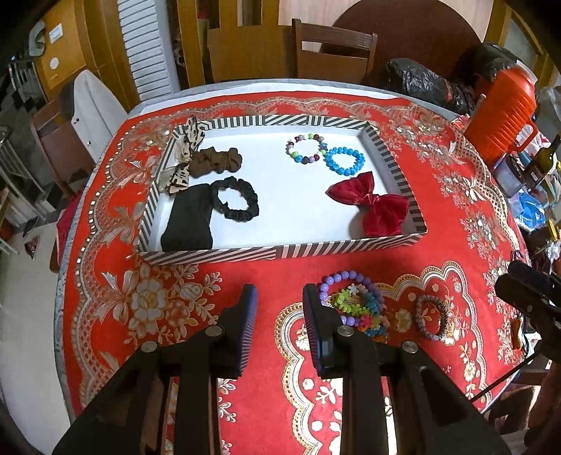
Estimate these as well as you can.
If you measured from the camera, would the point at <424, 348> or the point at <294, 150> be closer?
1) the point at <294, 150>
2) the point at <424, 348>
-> 2)
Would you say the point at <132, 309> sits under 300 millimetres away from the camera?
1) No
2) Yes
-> 2)
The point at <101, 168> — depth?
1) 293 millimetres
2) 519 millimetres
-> 1)
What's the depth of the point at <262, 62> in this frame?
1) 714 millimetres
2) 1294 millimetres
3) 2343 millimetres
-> 1)
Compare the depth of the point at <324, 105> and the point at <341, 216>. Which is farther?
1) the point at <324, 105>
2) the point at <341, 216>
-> 1)
